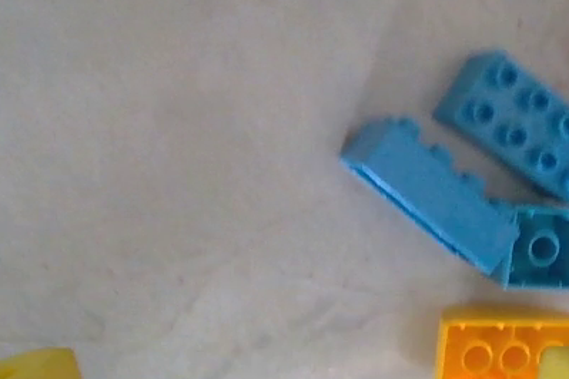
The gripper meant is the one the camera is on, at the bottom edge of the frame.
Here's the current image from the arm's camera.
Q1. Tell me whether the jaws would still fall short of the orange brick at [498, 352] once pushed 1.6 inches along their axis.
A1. Yes.

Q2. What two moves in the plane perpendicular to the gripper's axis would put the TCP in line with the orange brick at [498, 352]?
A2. It's 7.5 centimeters to the right and 8.8 centimeters down in the gripper's frame.

